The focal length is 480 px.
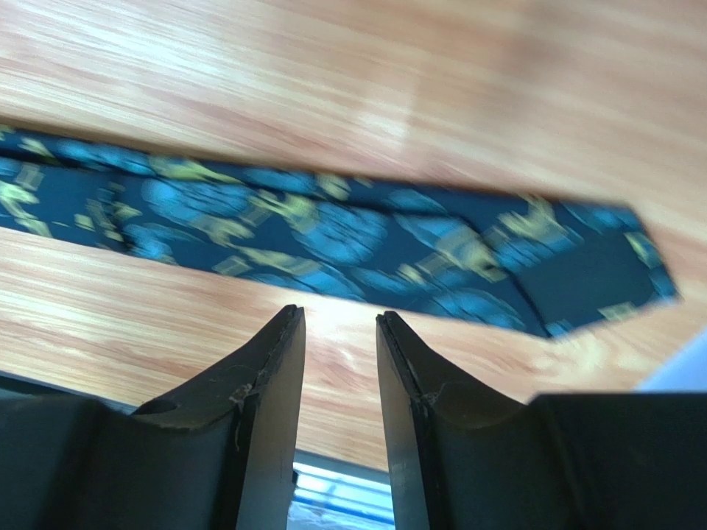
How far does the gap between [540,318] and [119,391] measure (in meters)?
0.291

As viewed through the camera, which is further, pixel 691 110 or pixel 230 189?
pixel 230 189

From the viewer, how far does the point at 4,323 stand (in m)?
0.305

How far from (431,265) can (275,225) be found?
72 mm

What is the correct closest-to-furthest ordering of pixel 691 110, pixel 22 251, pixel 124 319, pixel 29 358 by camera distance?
1. pixel 691 110
2. pixel 22 251
3. pixel 124 319
4. pixel 29 358

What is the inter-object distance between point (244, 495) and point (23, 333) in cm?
32.2

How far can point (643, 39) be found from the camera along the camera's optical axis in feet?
0.484

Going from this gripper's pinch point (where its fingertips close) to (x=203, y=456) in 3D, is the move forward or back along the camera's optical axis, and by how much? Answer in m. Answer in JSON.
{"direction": "back", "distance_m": 0.103}

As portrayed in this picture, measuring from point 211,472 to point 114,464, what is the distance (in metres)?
0.019

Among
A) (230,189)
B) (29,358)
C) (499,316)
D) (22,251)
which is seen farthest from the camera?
(29,358)

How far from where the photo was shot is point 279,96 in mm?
176

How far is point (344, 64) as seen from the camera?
0.165 m

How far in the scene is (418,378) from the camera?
0.089 m

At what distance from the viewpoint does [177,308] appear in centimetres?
26.8

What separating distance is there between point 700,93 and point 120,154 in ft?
0.711

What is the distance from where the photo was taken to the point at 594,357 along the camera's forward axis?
0.245m

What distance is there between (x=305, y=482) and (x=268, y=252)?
25.1 centimetres

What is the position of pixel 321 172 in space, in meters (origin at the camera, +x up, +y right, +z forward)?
(0.038, -0.013, 0.195)

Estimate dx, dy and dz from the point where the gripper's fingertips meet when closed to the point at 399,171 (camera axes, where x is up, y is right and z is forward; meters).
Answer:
(0.054, 0.023, 0.041)

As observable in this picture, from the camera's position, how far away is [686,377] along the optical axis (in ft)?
0.806

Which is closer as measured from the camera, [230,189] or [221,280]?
[230,189]

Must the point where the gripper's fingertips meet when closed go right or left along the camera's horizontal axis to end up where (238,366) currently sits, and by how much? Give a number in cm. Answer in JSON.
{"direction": "left", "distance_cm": 1.8}

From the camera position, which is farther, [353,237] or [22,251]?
[22,251]

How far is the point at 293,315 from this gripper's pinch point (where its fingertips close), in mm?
20

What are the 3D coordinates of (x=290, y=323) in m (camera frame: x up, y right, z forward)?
(-0.016, -0.017, 0.126)

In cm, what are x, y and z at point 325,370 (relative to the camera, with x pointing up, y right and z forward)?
(-6.4, -1.7, 28.7)

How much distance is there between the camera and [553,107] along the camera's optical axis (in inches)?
6.50
